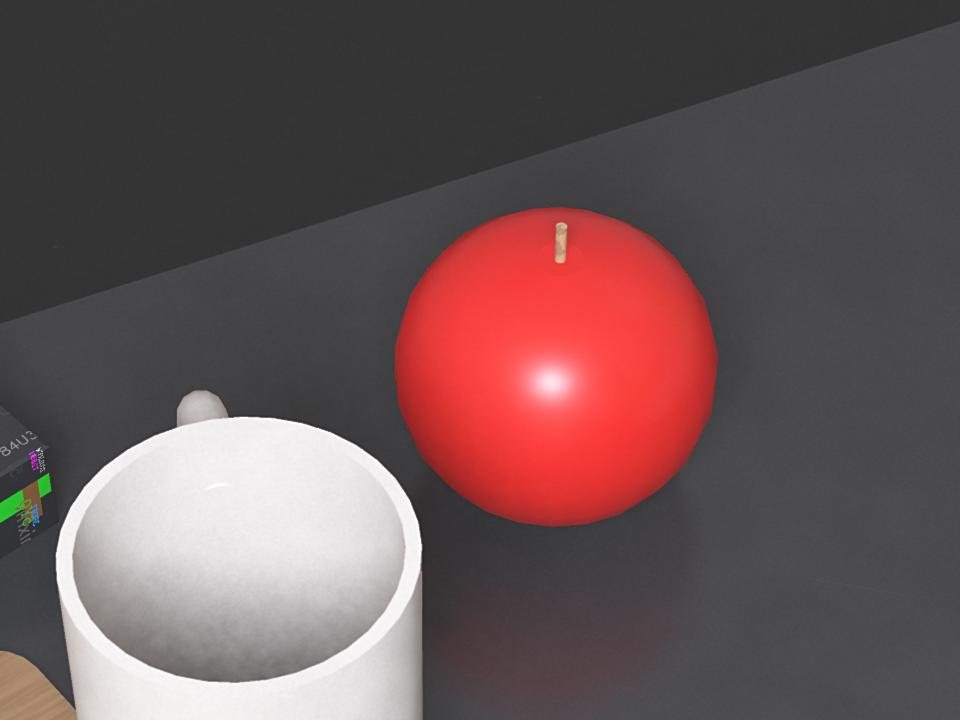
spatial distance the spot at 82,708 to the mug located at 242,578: 0.057 metres
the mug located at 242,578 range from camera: 0.612 metres
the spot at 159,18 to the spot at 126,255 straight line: 0.229 metres
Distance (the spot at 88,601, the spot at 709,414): 0.171 metres
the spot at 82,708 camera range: 0.567 metres
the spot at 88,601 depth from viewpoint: 0.577 metres
